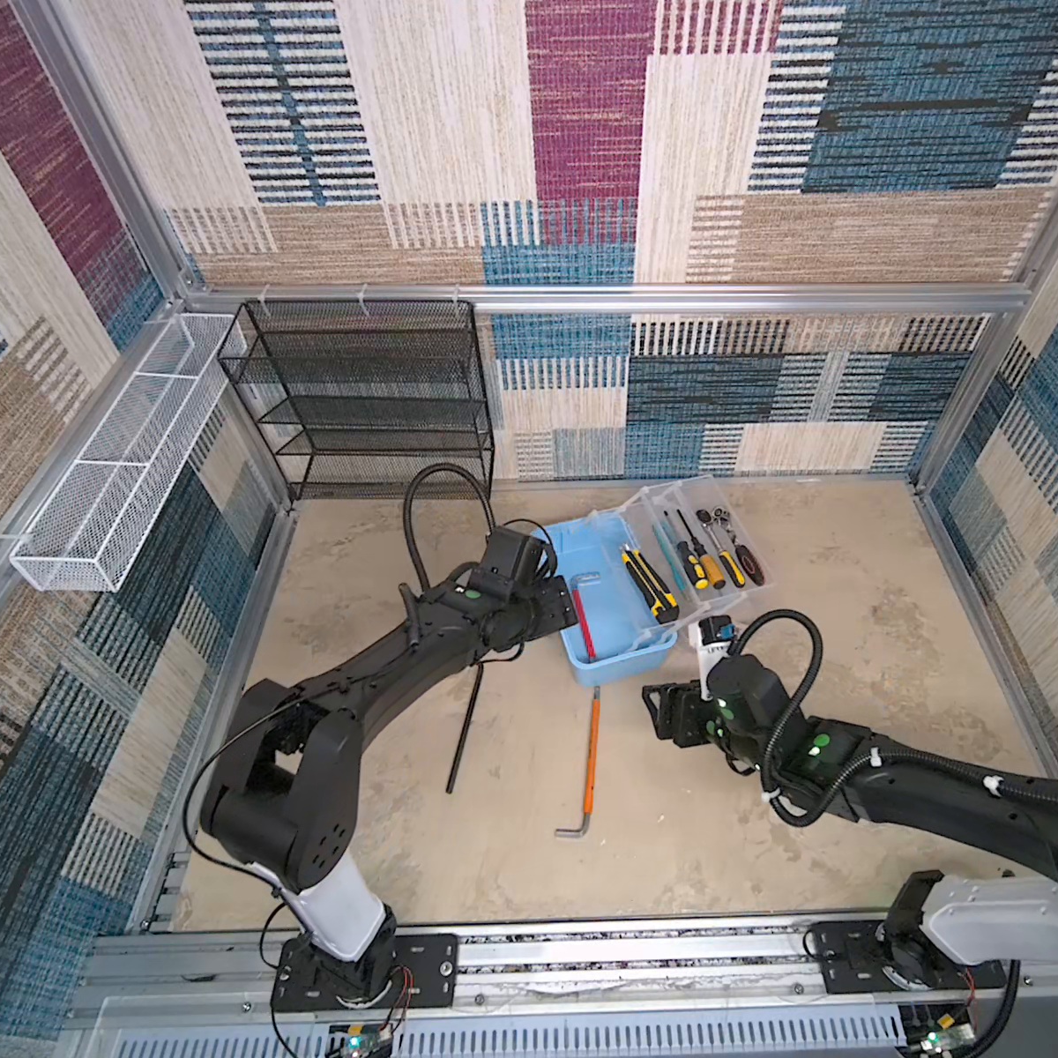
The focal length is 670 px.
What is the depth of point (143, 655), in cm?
87.2
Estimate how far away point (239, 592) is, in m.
1.120
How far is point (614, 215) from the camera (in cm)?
89.4
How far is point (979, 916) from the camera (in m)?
0.581
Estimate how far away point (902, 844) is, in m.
0.838
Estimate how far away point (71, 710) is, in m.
0.752
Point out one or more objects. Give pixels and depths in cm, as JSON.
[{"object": "black mesh shelf rack", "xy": [353, 398], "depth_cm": 112.0}, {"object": "white wire mesh basket", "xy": [94, 520], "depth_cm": 72.8}]
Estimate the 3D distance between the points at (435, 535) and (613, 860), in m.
0.607
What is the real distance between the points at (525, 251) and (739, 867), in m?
0.853
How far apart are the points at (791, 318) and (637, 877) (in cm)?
82.6
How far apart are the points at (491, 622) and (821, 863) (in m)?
0.521
